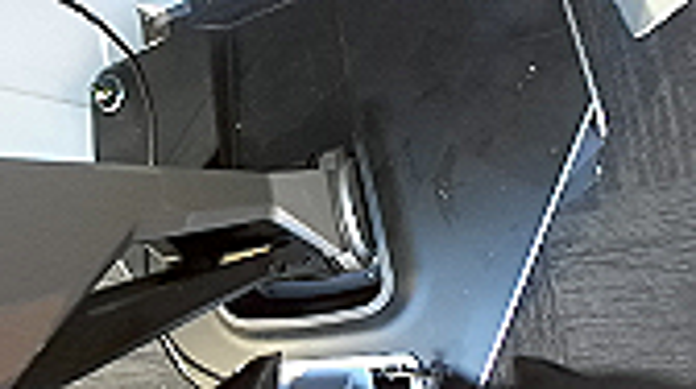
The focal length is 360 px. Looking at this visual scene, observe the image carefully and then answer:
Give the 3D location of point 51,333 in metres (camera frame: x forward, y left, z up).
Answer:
(0.112, 0.089, -0.042)

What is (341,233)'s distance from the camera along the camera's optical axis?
321 mm

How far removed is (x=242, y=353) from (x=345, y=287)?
0.490ft

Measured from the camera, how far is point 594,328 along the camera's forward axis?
1.951ft

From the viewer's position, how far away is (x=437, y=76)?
1.287 feet

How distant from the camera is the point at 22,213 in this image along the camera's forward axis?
0.109m

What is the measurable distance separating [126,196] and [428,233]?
302mm

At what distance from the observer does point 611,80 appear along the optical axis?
1.905 feet

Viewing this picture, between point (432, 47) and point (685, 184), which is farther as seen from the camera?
point (685, 184)

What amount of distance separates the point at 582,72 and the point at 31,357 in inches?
17.31

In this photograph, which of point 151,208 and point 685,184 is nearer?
point 151,208

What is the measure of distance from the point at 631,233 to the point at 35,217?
28.94 inches

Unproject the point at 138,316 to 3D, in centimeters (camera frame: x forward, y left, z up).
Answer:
(14.8, 8.2, -4.9)

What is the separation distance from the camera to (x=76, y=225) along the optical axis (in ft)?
0.401

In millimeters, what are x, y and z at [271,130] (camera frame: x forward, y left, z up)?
(483, 89, 90)

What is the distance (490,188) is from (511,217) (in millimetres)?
35

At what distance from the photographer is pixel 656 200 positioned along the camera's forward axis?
567 millimetres

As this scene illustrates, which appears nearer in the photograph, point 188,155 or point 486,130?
point 486,130

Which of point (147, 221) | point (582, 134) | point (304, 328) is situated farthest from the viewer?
point (304, 328)

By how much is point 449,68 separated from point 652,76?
420mm

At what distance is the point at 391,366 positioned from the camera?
1.254ft

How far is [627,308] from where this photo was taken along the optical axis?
58.0cm

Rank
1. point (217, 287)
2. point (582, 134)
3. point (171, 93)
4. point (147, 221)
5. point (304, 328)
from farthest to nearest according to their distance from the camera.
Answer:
point (171, 93) → point (304, 328) → point (582, 134) → point (217, 287) → point (147, 221)
